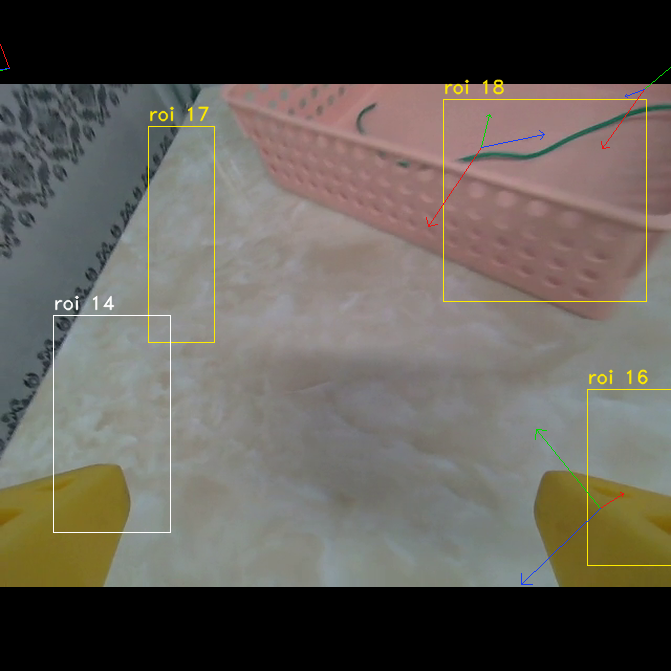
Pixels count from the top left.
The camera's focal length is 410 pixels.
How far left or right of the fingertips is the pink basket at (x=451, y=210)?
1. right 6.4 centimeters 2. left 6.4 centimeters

1.

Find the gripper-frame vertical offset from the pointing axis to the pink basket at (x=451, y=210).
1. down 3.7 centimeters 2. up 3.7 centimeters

2.

